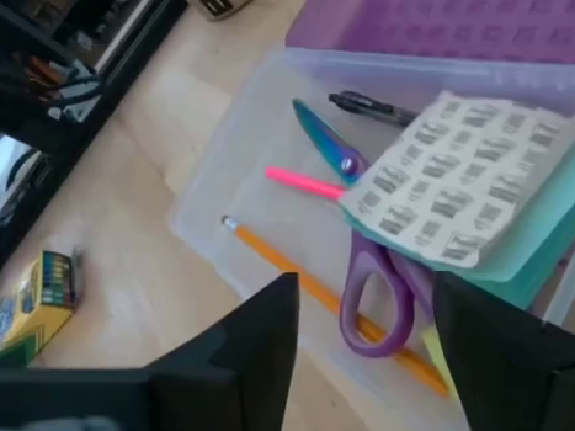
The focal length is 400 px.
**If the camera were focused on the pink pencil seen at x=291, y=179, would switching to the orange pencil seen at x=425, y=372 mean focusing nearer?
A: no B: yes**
B

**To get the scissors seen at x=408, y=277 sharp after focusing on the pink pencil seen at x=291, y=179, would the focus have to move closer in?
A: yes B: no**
A

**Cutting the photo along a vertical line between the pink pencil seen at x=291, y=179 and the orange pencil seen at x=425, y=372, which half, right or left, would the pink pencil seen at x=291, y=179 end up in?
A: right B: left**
B

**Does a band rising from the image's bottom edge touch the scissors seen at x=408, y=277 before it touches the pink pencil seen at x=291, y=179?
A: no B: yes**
B

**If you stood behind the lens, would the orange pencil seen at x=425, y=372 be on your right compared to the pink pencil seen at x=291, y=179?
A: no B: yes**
B

